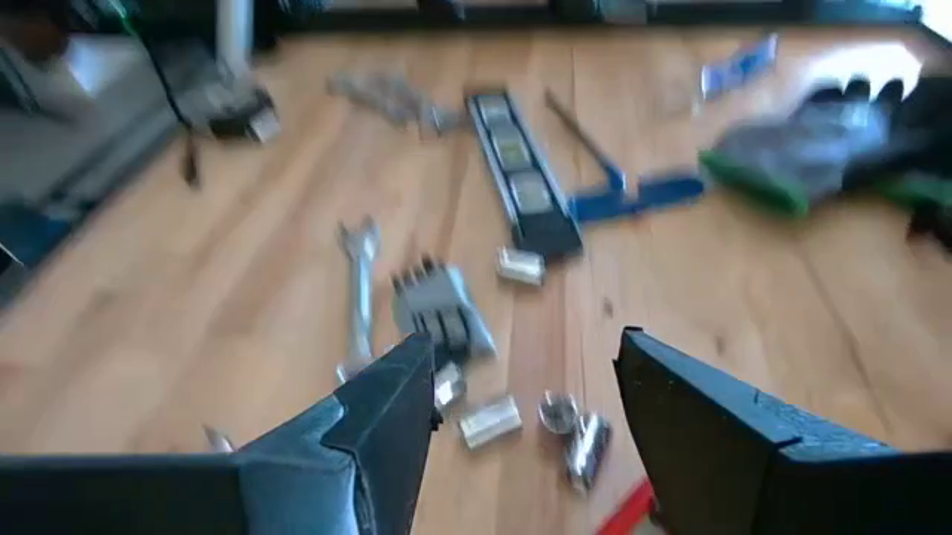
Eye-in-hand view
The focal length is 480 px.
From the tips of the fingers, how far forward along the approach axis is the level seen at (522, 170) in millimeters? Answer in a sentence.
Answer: The forward distance from the fingertips along the approach axis to the level seen at (522, 170) is 255 mm.
